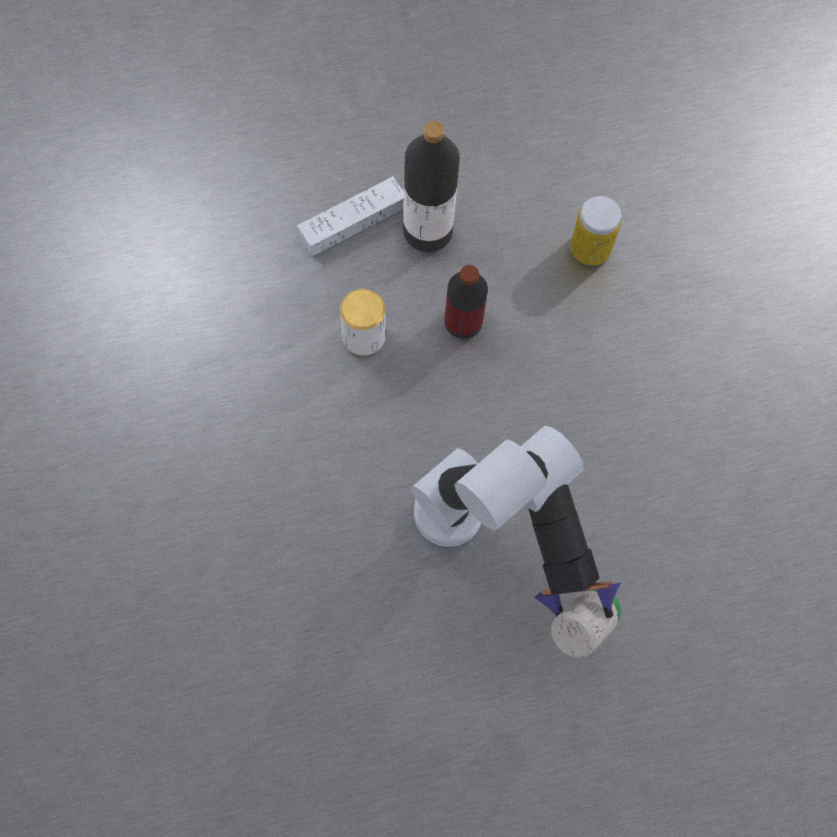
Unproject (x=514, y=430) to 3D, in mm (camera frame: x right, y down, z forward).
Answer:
(159, 20, 2112)

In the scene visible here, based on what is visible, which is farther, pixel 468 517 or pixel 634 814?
pixel 468 517

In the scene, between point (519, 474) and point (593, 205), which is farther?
point (593, 205)

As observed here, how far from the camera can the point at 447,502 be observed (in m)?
1.875

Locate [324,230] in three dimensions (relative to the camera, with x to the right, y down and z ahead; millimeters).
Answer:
(-163, -324, 2197)

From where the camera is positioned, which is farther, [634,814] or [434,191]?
[434,191]

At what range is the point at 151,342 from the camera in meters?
2.155

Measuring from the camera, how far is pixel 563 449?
5.771 ft

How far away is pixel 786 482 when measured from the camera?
209.0 centimetres

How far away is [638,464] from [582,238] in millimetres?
394

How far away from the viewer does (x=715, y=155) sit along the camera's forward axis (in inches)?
91.11

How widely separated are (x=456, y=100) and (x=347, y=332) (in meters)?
0.546

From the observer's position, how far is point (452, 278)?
206.7 centimetres

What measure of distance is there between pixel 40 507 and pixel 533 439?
0.821 metres

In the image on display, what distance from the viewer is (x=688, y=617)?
6.580ft

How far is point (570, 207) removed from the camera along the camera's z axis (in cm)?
226.8

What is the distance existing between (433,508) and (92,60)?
1.110 m
